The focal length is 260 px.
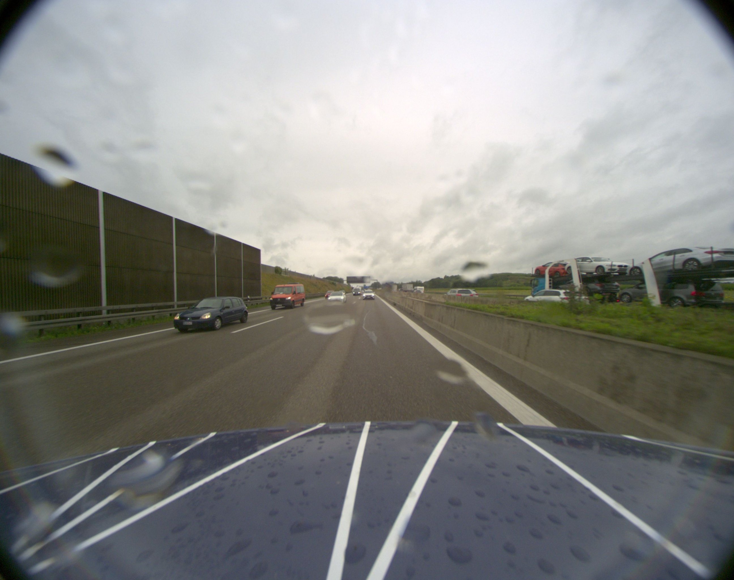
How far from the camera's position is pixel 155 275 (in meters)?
16.9

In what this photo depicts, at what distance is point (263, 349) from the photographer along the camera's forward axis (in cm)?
767

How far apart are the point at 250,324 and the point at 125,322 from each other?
26.1 feet

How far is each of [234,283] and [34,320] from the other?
16.0 metres

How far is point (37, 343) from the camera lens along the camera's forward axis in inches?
390

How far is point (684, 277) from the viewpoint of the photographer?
12950 mm

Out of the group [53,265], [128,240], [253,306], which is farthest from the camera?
[253,306]

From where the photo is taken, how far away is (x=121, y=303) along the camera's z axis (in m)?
14.6

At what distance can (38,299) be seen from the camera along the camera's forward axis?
10.9 m

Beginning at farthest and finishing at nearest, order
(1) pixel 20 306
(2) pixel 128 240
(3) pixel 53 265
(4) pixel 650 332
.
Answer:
(2) pixel 128 240, (3) pixel 53 265, (1) pixel 20 306, (4) pixel 650 332

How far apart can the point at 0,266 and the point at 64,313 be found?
246cm

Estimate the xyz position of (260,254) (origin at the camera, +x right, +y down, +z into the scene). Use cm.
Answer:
(-1390, -495, 3306)

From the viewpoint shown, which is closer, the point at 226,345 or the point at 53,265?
the point at 226,345

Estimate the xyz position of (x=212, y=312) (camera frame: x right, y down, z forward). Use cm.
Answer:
(-675, 83, 1117)

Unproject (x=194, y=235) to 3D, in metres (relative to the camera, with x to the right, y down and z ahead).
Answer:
(-13.96, -4.63, 20.75)

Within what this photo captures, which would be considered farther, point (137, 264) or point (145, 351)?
point (137, 264)

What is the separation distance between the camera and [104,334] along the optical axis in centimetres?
1202

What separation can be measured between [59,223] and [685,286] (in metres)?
30.4

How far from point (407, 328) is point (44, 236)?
16169 millimetres

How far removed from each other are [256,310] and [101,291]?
35.7 ft

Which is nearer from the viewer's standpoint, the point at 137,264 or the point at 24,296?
the point at 24,296

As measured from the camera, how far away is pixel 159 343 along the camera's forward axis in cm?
920

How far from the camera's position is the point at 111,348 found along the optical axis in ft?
28.2
